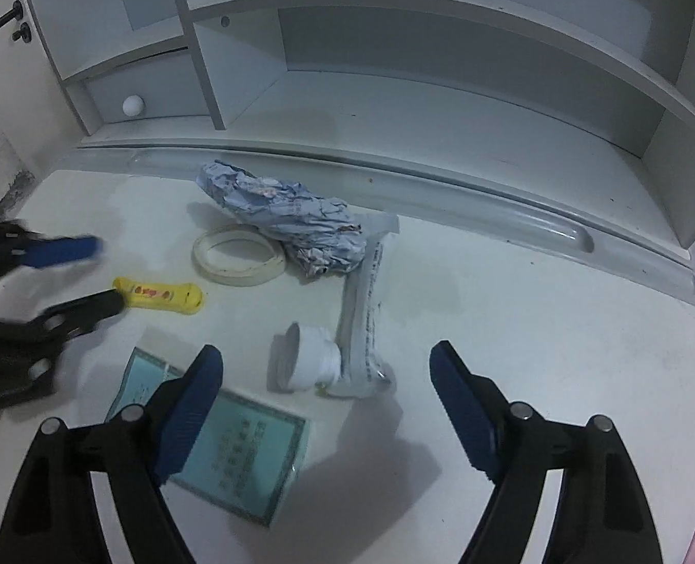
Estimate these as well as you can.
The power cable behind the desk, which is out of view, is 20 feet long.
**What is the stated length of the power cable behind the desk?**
The power cable is stated to be 20 feet long.

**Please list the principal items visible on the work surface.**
Crumpled paper-like item, pale ring, yellow item, white cap-like object, slim packet, teal rectangle.

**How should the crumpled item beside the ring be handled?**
Grip it gently to avoid tearing.

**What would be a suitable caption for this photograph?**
Robot grippers above a cluttered white desk.

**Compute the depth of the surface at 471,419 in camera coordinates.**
7.9 cm

